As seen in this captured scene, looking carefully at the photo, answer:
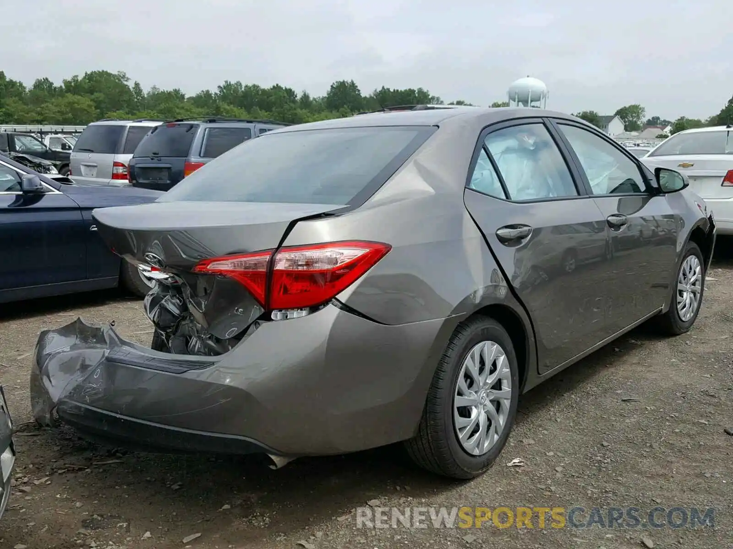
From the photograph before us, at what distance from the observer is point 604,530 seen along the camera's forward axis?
2.65m

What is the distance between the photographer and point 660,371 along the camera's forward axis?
4.45 meters

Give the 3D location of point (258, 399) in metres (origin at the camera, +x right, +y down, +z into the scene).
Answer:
(-0.37, 0.42, 2.38)

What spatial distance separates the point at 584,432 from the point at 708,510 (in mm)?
807

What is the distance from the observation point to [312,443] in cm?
249

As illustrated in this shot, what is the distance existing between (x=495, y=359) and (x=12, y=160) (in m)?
4.86

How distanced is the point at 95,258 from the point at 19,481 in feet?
10.6

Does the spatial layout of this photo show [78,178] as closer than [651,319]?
No

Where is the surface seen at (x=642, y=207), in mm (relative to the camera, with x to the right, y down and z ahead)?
(1683, -412, 4270)

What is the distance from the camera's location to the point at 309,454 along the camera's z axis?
2.52 metres

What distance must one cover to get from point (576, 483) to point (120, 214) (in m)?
2.22

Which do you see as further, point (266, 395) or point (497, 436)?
point (497, 436)

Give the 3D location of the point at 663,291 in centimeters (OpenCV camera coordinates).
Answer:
(197, 11, 463)

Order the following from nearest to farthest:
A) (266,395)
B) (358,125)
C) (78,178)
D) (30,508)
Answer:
(266,395), (30,508), (358,125), (78,178)

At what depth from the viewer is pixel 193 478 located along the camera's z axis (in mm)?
3092

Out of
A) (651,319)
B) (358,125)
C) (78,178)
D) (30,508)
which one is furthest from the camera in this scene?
(78,178)

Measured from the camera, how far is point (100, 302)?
637cm

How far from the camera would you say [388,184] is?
2770 millimetres

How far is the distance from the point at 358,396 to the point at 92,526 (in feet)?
3.83

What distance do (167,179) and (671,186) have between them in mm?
7514

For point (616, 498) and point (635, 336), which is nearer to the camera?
point (616, 498)

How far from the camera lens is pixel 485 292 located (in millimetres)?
2875

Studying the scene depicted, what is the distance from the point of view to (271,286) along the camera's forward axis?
2.39 metres
